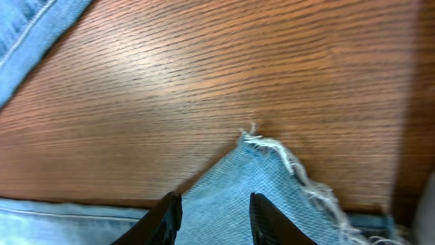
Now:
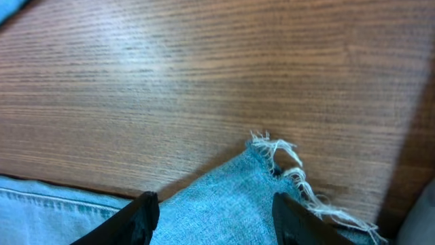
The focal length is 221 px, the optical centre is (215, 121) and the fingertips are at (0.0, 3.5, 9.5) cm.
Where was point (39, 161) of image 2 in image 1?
[72, 188]
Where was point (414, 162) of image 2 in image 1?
[416, 149]
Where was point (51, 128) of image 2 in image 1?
[78, 158]
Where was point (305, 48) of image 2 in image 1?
[291, 57]
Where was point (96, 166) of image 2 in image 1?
[120, 186]
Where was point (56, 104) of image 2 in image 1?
[80, 136]
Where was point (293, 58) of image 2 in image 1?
[281, 67]
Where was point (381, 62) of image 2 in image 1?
[365, 59]
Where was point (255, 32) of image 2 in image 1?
[243, 49]
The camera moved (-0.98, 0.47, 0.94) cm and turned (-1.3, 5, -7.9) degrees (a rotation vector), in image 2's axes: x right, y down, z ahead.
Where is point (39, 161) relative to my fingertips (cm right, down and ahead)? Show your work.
Same point in image 1: (72, 188)
Lens distortion: small
Without the rotation = (72, 188) rotated by (1.3, -5, 7.9) degrees = (36, 164)
Shift in x = 36 - 39 = -3 px, too small to triangulate
Depth ~ 18.7 cm
Right of the camera ~ -15.1 cm
Down from the camera ~ 3.4 cm
From the fingertips = (right, down, depth) - fingertips = (-15.1, 3.4, 18.7) - (0.0, 3.5, 9.5) = (-15.1, -0.1, 9.2) cm
Between the fingers? no
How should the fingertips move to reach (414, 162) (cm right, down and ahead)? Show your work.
Same point in image 1: (416, 149)
Lens distortion: small
Without the rotation = (416, 149) rotated by (1.3, -5, 7.9) degrees = (378, 166)
Shift in x = 378 - 414 = -36 px
Pixels from centre = 378 - 215 = 163 px
Depth = (focal length * move right - pixels from centre * move ahead) / shift = (221 * (-0.98) - 163 * 0.94) / (-36) = (-216.58 - 153.22) / (-36) = -369.8 / (-36) = 10.3 cm
Right of the camera = (x - centre x) * depth / focal length = (414 - 215) * 10.3 / 221 = 9.3 cm
Down from the camera = (y - centre y) * depth / focal length = (162 - 121) * 10.3 / 221 = 1.9 cm
From the fingertips = (right, down, depth) - fingertips = (9.3, 1.9, 10.3) - (0.0, 3.5, 9.5) = (9.3, -1.6, 0.8) cm
Between the fingers? no
